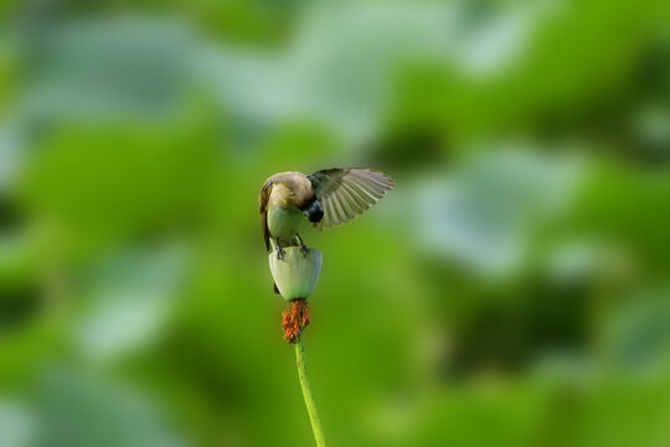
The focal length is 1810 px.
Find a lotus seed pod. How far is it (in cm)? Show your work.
Pixel: (295, 272)
Edges: (282, 296), (310, 248)
Apparent size = √((310 − 282)² + (296 − 248)²) = 56 px
Real size ≈ 4.1 cm
Distance = focal length × real size ÷ apparent size = 1810 × 4.1 ÷ 56 = 132.5 cm
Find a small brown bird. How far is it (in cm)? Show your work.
Pixel: (317, 201)
Edges: (261, 220), (390, 178)
Apparent size = √((390 − 261)² + (220 − 178)²) = 136 px
Real size ≈ 9.9 cm
Distance = focal length × real size ÷ apparent size = 1810 × 9.9 ÷ 136 = 131.8 cm
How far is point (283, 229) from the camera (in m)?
1.319
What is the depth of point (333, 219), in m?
1.291
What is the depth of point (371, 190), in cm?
130.8
